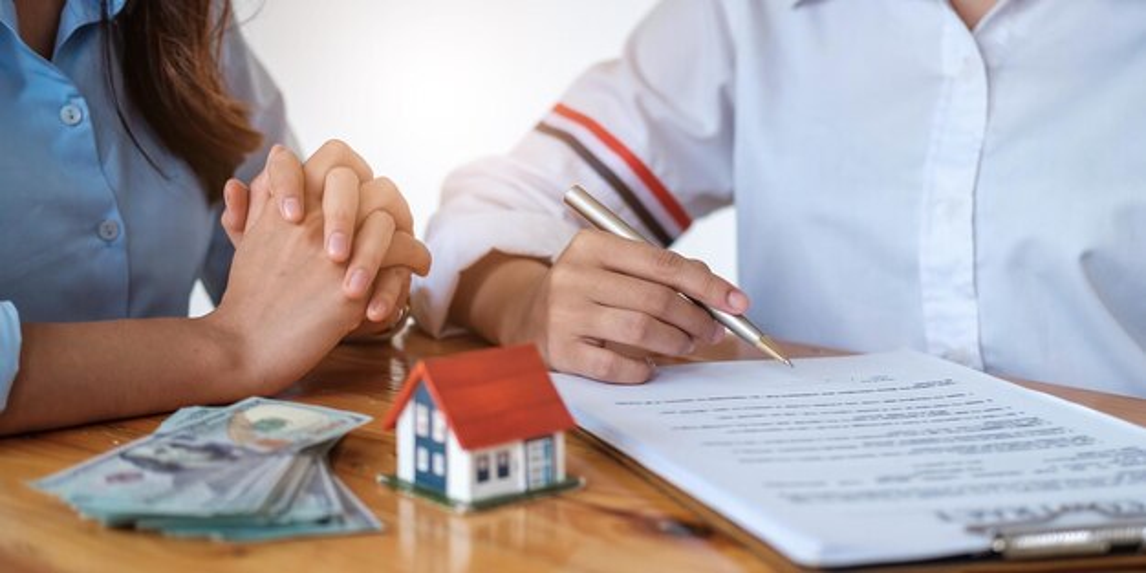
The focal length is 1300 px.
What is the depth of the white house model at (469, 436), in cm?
58.3
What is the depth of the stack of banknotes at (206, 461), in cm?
58.5
